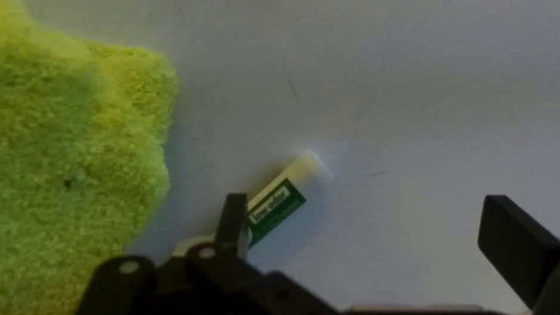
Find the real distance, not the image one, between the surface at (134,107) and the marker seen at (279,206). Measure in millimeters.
~82 mm
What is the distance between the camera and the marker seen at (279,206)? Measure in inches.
~8.0 in
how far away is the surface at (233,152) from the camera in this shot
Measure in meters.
~0.207 m
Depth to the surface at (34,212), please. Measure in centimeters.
~13.7 cm
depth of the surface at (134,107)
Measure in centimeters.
~15.6 cm
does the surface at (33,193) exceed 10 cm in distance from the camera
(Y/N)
Y
